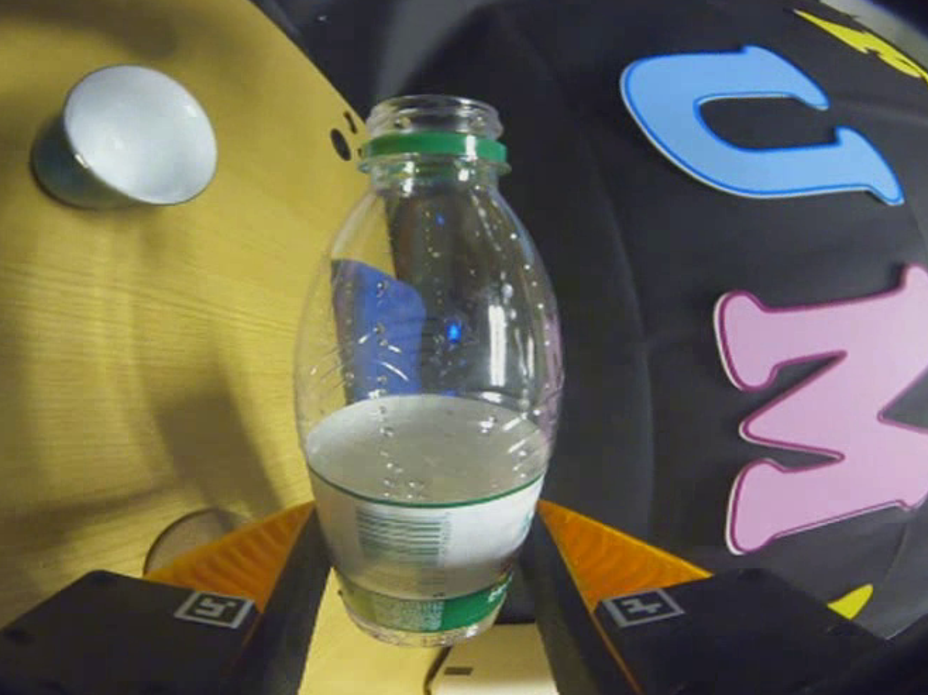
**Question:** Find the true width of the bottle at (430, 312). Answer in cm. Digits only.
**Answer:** 6.0

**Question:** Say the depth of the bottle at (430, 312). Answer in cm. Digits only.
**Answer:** 9.0

